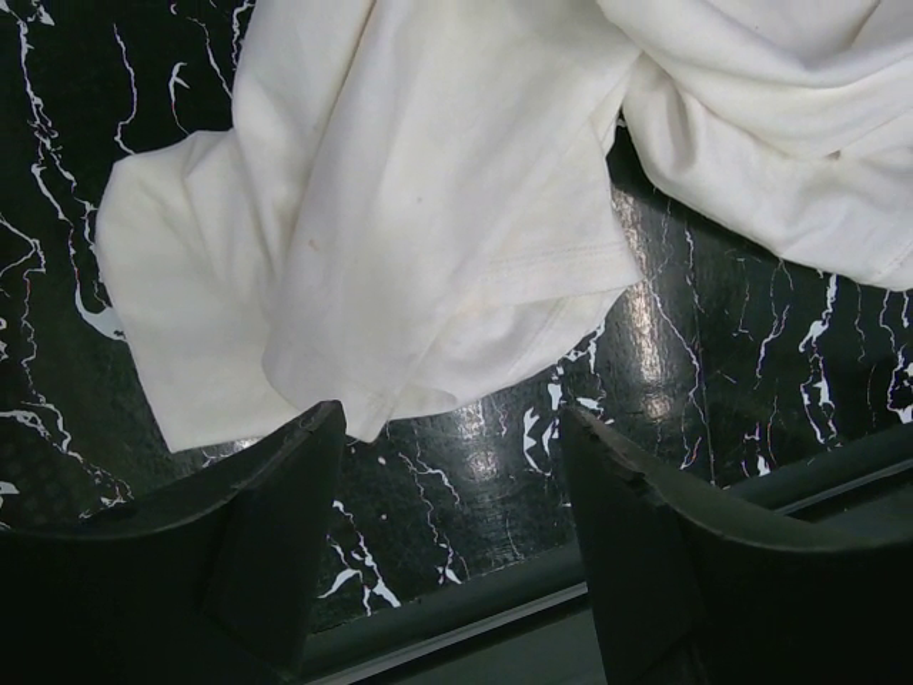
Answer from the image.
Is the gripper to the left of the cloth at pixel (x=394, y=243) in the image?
no
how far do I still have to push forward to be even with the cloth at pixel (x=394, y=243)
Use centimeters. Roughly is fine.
10
